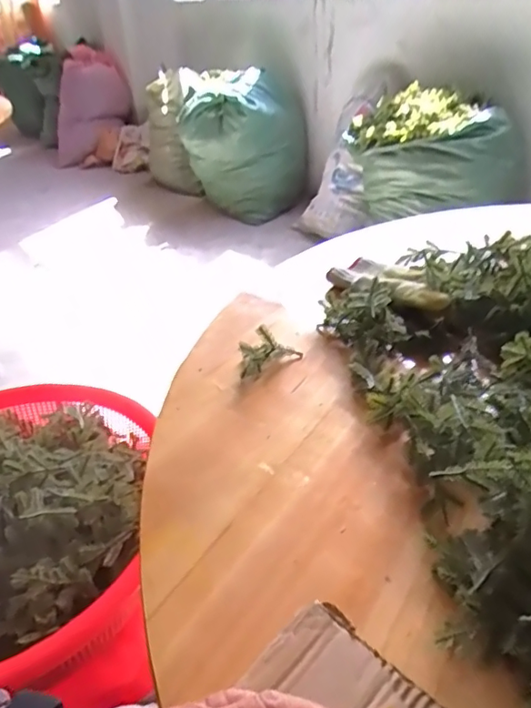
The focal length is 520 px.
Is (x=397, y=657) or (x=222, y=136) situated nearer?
(x=397, y=657)

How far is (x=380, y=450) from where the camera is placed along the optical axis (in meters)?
0.466

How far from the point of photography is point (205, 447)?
1.538 ft

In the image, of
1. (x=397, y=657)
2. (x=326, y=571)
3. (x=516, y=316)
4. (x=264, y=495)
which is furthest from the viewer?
(x=516, y=316)

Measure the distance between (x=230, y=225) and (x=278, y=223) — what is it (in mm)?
264

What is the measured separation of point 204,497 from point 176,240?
96.92 inches

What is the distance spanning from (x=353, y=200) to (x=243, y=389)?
1996mm

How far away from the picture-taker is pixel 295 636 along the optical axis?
1.084ft

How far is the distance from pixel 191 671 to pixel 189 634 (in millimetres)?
23

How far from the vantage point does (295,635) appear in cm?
33.1

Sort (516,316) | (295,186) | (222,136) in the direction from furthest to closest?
1. (295,186)
2. (222,136)
3. (516,316)

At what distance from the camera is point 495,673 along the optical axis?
1.031ft

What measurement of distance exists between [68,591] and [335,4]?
2686 millimetres

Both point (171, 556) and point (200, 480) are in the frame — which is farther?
point (200, 480)

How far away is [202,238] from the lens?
264.5 centimetres

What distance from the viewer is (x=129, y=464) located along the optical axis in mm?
644

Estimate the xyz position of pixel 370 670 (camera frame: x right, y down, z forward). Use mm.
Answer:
(63, 190, 312)

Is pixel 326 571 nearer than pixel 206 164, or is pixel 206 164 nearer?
pixel 326 571

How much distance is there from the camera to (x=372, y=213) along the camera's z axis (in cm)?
213.6

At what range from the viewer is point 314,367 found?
0.574m

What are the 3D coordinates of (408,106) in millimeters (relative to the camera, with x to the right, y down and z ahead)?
(547, -943, 1987)

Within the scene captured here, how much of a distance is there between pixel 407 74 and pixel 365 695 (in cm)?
262.9

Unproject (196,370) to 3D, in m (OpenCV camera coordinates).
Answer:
(-0.076, 0.019, 0.573)
